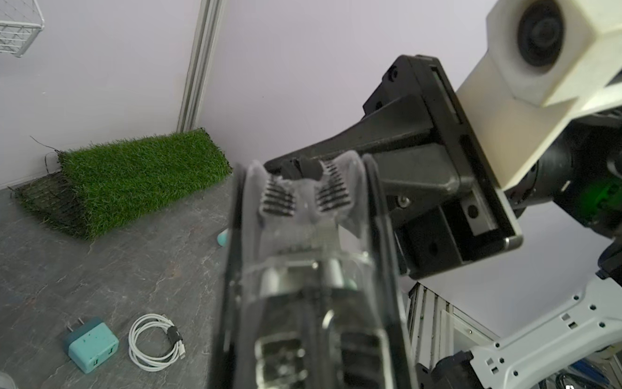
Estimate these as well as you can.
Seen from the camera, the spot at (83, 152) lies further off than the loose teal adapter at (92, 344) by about 194 mm.
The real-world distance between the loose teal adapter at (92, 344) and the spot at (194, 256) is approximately 207 mm.
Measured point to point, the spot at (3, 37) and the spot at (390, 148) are 423 mm apart.
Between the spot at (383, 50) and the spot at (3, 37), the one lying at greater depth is the spot at (383, 50).
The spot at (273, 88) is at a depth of 753 mm.
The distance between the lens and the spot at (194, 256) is 572 mm.
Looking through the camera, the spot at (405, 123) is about 126 mm away.
